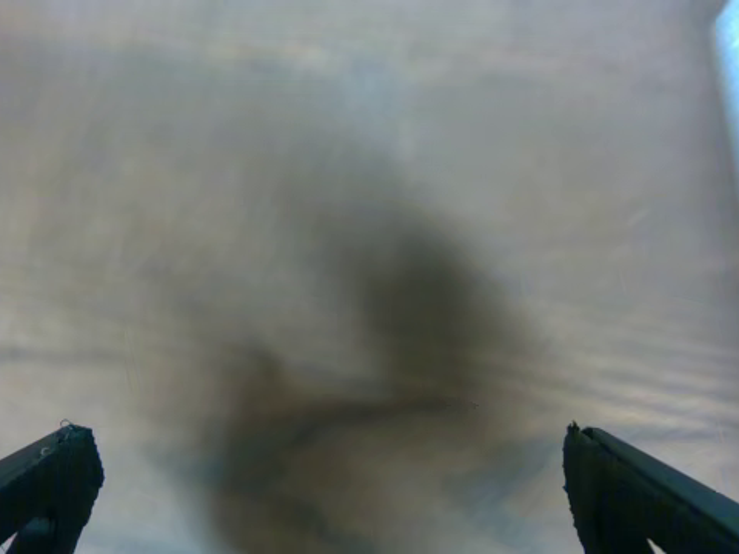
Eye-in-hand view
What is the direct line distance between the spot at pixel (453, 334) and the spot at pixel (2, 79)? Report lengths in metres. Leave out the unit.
0.293
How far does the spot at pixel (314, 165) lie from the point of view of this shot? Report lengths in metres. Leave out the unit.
0.255
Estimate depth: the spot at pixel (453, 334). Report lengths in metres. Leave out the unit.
0.221
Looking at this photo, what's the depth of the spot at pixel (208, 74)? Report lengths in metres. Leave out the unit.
0.280
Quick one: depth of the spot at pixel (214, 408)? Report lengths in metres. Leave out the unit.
0.202
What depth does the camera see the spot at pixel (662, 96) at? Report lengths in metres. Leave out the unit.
0.285
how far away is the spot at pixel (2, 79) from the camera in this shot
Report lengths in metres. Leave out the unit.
0.273
